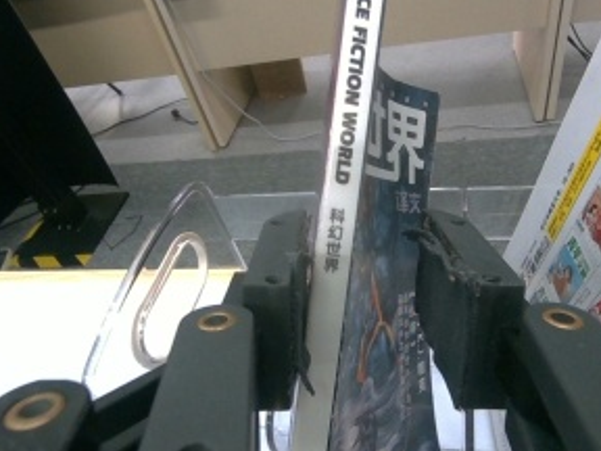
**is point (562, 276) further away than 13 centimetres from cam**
yes

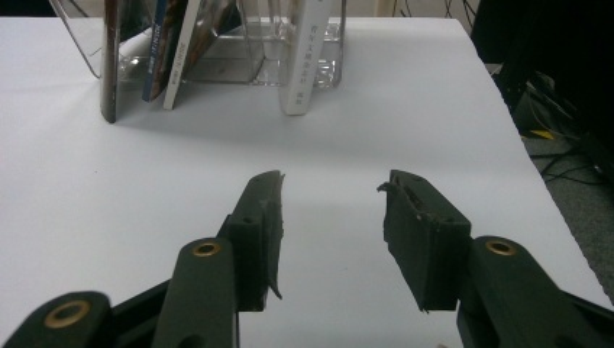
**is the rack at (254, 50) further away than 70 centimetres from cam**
no

